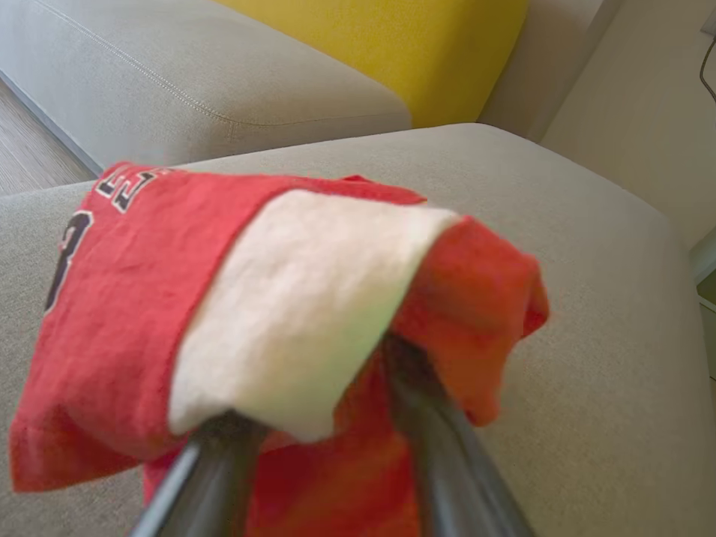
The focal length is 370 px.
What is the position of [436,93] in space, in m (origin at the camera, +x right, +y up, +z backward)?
(0.163, 0.364, -0.777)

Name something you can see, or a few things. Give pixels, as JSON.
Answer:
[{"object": "red jersey", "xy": [152, 298]}]

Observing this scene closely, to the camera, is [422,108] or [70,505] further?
[422,108]

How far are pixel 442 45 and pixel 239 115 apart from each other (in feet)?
1.602

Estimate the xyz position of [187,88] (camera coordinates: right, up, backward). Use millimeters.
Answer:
(-232, 244, -482)

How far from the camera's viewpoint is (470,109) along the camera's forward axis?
900mm

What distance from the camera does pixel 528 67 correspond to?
897 millimetres

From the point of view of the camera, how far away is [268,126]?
1.528ft

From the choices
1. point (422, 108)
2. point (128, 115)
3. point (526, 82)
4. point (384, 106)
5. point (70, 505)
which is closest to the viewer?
point (70, 505)

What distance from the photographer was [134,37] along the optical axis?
1.873ft

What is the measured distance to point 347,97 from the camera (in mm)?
592

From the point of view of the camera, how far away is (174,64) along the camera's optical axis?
52.1 cm

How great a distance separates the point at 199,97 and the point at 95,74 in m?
0.285

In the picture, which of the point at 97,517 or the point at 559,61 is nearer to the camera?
the point at 97,517

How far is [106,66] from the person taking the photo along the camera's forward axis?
564mm

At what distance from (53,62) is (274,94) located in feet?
1.712

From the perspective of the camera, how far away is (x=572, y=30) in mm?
828

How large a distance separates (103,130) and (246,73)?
0.296 m
